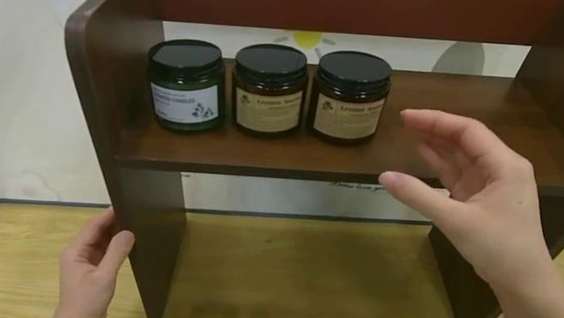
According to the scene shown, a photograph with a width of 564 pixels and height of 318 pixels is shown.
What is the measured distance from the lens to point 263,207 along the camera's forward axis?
0.66 metres

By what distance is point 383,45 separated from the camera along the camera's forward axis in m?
0.52

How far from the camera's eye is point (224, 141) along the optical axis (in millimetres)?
362

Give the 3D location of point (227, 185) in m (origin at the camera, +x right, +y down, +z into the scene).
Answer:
(-0.083, 0.044, 0.645)

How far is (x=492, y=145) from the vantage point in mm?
257

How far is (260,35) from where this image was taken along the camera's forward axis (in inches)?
20.07

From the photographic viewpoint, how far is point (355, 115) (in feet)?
1.11

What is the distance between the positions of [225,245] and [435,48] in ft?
1.31

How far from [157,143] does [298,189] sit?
33.0 centimetres

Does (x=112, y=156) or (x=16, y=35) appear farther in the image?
(x=16, y=35)

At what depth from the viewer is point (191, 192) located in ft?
2.13

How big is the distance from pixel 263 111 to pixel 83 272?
0.22 meters

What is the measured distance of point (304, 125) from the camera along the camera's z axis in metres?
0.39

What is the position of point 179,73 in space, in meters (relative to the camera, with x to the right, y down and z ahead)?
(-0.079, -0.072, 0.339)

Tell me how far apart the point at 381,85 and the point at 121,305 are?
424mm

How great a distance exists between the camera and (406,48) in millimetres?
521

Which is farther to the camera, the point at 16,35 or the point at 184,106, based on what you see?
the point at 16,35

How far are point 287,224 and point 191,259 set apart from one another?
15.7cm

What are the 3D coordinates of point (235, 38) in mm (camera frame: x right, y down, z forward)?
(-54, -153, 518)

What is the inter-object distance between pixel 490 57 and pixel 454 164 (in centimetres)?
29.5
